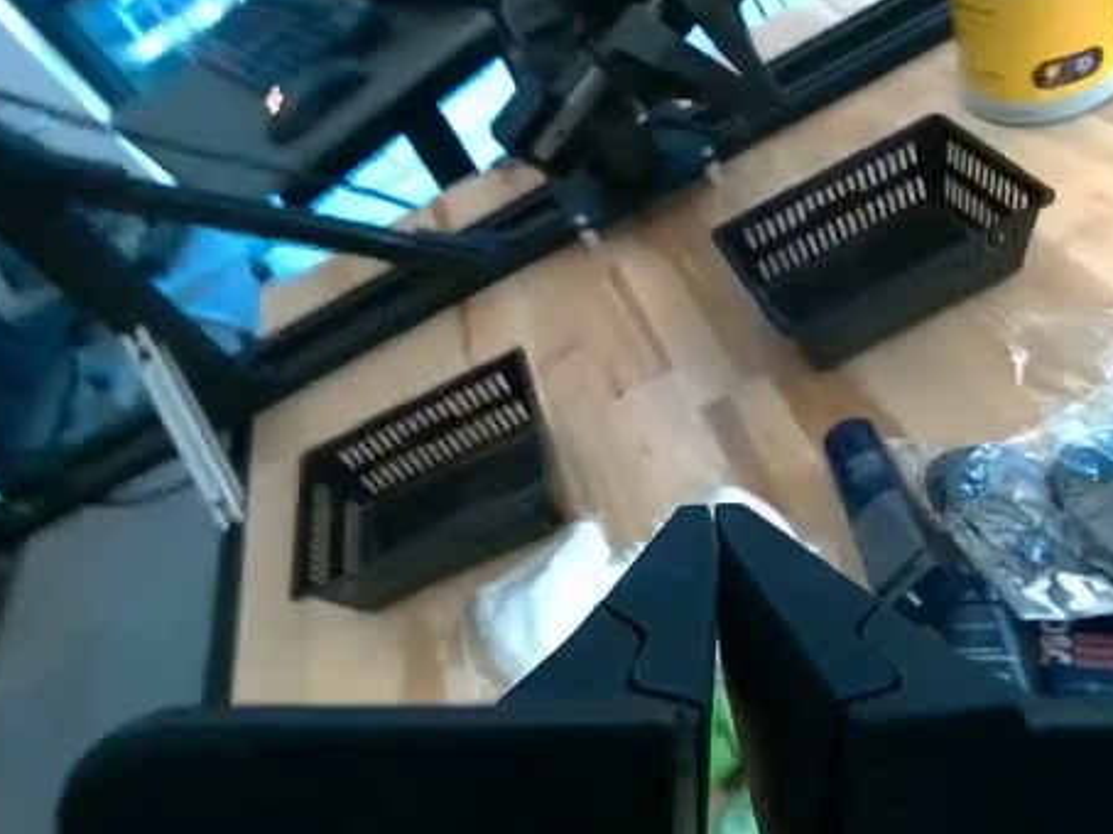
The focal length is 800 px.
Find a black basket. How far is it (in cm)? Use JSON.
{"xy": [896, 234], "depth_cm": 49.5}
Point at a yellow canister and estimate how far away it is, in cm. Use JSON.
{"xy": [1043, 3], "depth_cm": 46.1}
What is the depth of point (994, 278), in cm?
43.6
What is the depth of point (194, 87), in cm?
107.0
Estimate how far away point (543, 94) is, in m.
0.357
